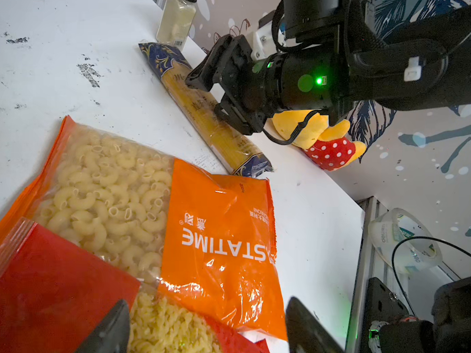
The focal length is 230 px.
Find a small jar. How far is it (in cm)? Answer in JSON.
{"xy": [179, 12], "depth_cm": 39.6}
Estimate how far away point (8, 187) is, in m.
0.213
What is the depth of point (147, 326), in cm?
16.7
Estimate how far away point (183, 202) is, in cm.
23.6
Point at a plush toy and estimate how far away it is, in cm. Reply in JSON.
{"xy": [332, 151], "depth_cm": 44.5}
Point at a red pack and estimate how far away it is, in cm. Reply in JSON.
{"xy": [56, 291], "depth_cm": 15.6}
